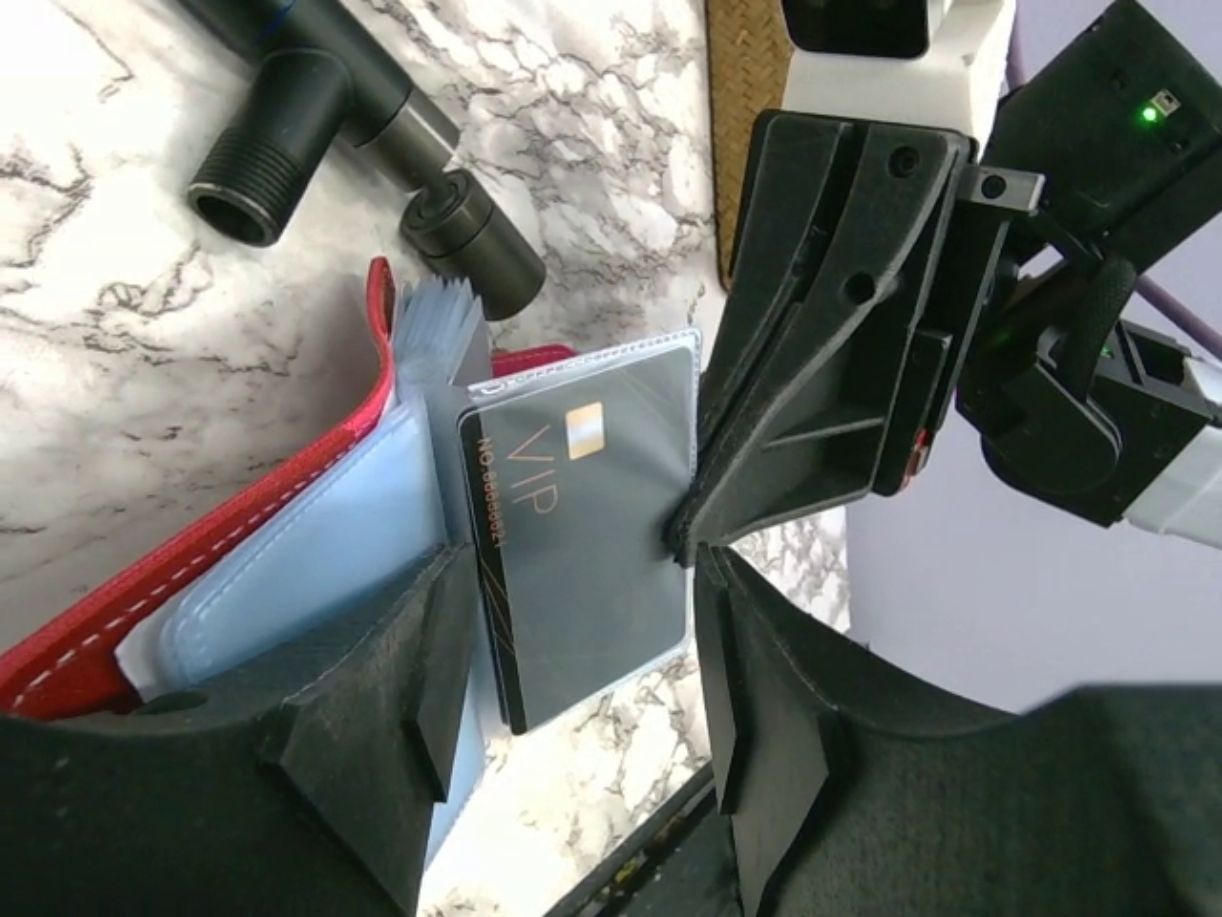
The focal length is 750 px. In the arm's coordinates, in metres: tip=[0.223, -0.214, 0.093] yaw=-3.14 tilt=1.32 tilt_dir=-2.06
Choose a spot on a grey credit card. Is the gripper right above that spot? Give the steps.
Grey credit card: pixel (579, 463)
Spot straight below the gripper: (539, 563)
Gap right in the image ≈ -0.001 m
Gap up in the image ≈ 0.020 m
Image right, in the arm's axes = (cos(yaw), sin(yaw)) = (cos(-3.14), sin(-3.14)) = (-1.000, -0.002)
Image up, in the arm's axes = (-sin(yaw), cos(yaw)) = (0.002, -1.000)
Move = gap right × image right + gap up × image up = -0.001 × (-1.000, -0.002) + 0.020 × (0.002, -1.000) = (0.001, -0.020) m
New position = tip + move = (0.223, -0.214) + (0.001, -0.020) = (0.224, -0.234) m
Length of the move = √(0.001² + (-0.020)²) = 0.02002 m
Lined up (within 0.02 m)? 0.02002 ≥ 0.02, so no
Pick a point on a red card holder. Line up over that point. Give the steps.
Red card holder: pixel (62, 673)
Spot straight below the gripper: (539, 563)
Gap right in the image ≈ -0.085 m
Gap up in the image ≈ -0.014 m
Image right, in the arm's axes = (cos(yaw), sin(yaw)) = (cos(-3.14), sin(-3.14)) = (-1.000, -0.002)
Image up, in the arm's axes = (-sin(yaw), cos(yaw)) = (0.002, -1.000)
Move = gap right × image right + gap up × image up = -0.085 × (-1.000, -0.002) + (-0.014) × (0.002, -1.000) = (0.085, 0.014) m
New position = tip + move = (0.223, -0.214) + (0.085, 0.014) = (0.308, -0.200) m
Length of the move = √(0.085² + 0.014²) = 0.086 m
Lined up to begin with (within 0.02 m)? 0.086 ≥ 0.02, so no
